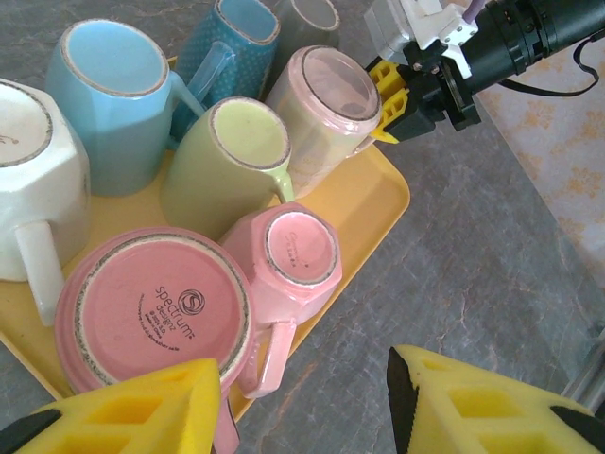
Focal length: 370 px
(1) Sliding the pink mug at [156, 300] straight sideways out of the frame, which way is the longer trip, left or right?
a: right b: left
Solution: a
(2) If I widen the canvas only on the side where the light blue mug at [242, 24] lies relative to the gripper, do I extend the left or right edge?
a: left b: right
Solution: a
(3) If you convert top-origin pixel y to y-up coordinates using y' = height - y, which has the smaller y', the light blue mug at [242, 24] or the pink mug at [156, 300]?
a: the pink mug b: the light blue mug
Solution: a
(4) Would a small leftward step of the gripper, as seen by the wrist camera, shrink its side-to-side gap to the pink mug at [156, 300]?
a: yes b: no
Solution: a
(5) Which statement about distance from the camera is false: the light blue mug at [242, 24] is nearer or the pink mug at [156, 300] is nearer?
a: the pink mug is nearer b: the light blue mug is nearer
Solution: b
